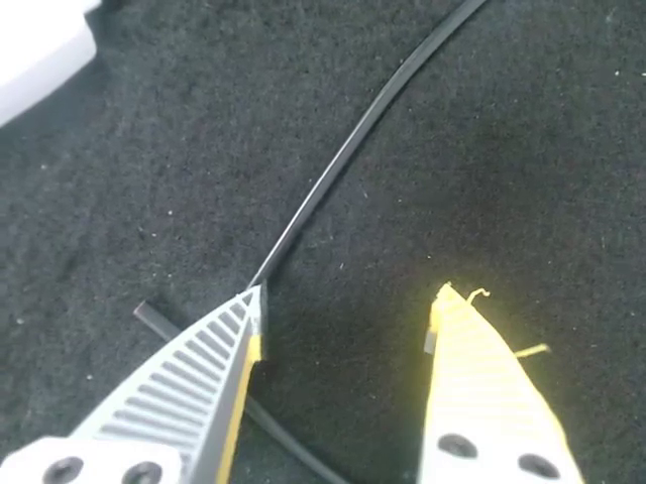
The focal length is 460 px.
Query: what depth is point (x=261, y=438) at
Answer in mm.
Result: 133 millimeters.
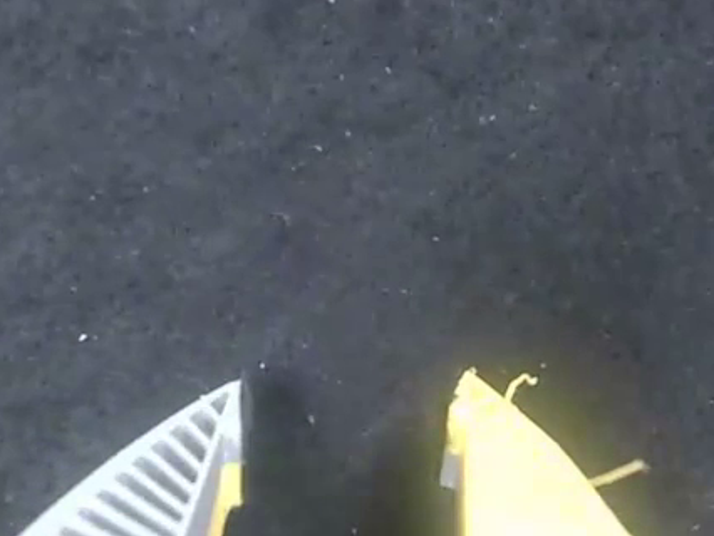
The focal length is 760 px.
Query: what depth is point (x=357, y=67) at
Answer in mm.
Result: 140 millimeters.
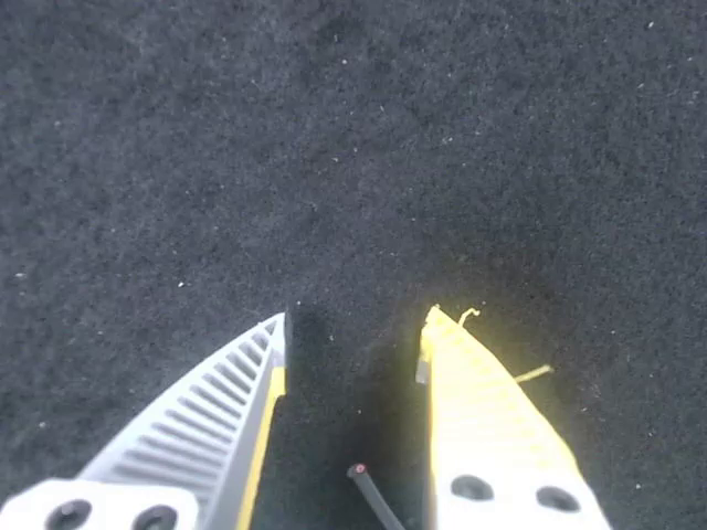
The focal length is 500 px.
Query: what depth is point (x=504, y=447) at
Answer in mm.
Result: 83 millimeters.
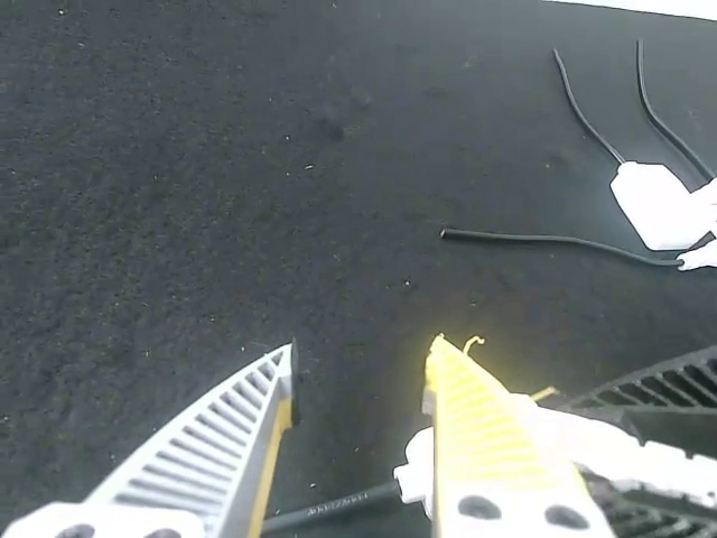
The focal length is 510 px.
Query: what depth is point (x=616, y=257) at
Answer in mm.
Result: 263 millimeters.
